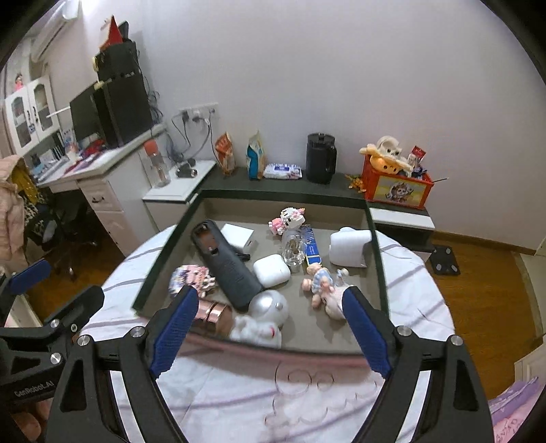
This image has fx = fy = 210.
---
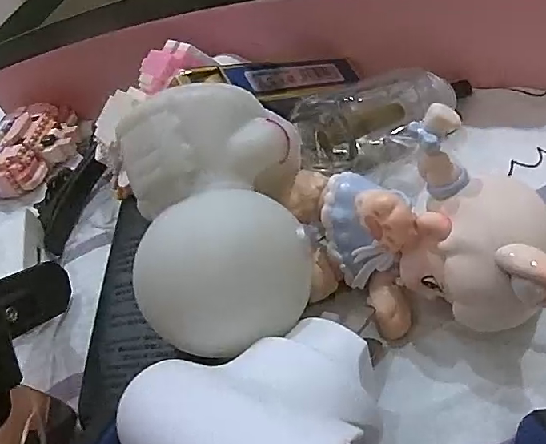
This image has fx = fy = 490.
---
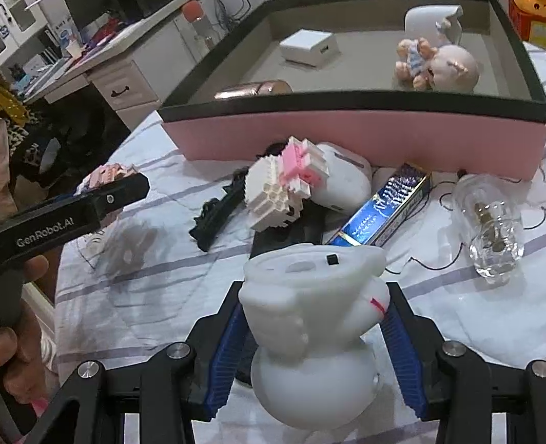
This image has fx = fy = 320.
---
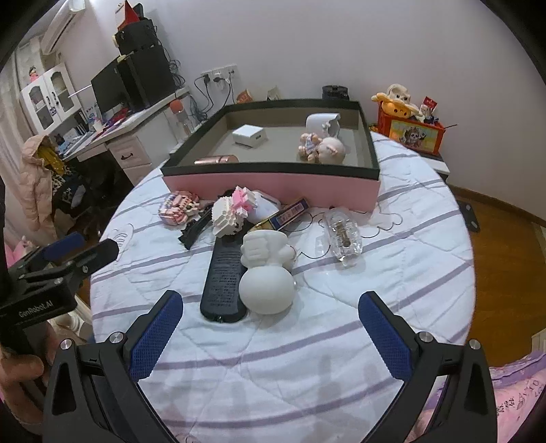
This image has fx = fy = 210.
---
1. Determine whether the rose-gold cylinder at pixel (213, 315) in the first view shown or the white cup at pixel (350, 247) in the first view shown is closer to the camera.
The rose-gold cylinder.
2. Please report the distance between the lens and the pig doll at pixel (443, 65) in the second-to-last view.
18.0 centimeters.
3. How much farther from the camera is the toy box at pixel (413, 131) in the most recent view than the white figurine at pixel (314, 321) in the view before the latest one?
63.7 centimeters.
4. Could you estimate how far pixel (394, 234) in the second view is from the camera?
11.3 centimeters.
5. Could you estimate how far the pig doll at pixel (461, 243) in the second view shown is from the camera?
10.5 centimeters.
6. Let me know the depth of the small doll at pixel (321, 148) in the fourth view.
25.3 centimeters.
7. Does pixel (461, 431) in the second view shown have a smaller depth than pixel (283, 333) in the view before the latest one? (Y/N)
N.
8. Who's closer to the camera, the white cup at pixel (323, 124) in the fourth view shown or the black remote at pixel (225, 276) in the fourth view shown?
The black remote.
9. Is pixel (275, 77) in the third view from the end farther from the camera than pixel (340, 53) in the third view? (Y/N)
N.
